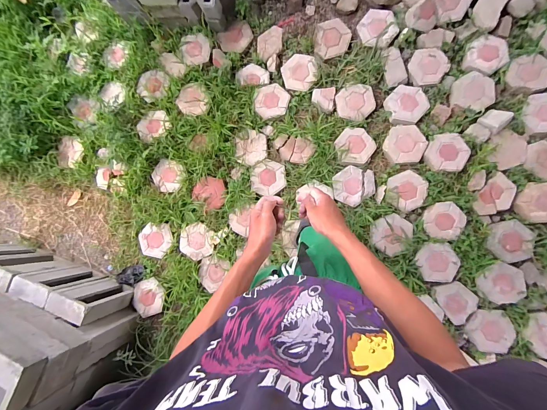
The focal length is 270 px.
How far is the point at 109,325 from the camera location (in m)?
1.279

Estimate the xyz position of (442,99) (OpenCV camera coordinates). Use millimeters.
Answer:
(877, -545, 1447)

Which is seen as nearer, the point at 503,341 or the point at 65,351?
the point at 65,351

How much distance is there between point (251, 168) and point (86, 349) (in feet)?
3.708

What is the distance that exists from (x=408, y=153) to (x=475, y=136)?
13.25 inches

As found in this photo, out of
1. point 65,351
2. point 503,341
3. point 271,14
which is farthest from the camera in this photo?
point 271,14

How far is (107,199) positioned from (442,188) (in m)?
1.833

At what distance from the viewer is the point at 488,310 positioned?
135.2cm

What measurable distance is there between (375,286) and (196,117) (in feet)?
4.511

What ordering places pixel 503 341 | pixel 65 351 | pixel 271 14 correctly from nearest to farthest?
1. pixel 65 351
2. pixel 503 341
3. pixel 271 14

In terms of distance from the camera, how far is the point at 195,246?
4.968 feet

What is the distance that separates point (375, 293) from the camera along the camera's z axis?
45.5 cm

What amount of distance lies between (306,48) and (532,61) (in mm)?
1127

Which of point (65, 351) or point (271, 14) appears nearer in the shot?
point (65, 351)

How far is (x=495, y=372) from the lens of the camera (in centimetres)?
29.0

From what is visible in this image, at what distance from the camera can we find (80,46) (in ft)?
5.171

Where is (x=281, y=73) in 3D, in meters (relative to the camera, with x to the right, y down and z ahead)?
(0.045, -0.734, 1.554)

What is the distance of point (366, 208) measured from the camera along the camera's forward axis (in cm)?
144.8

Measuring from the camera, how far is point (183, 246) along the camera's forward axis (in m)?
1.525

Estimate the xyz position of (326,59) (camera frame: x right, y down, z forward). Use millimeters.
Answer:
(287, -786, 1508)

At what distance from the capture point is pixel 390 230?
1.423 metres

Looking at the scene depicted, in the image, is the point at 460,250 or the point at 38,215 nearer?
the point at 460,250

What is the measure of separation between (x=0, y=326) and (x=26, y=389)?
0.271 metres
